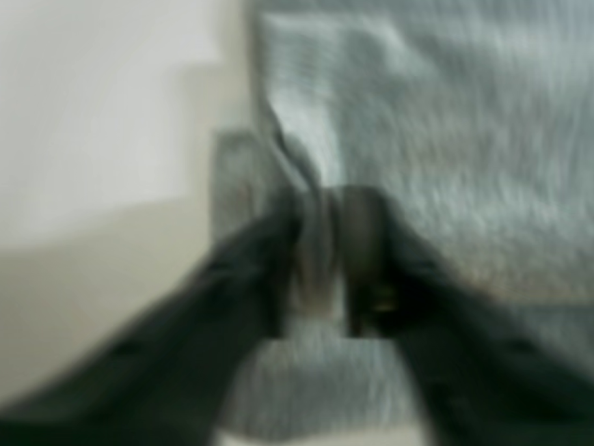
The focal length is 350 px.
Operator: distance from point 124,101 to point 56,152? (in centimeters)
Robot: 4.6
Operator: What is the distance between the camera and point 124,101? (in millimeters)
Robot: 173
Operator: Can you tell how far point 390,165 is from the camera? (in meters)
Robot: 0.127
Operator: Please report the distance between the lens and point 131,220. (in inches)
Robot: 7.1
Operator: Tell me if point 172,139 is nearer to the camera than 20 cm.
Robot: yes
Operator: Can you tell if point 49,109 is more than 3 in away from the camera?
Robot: yes
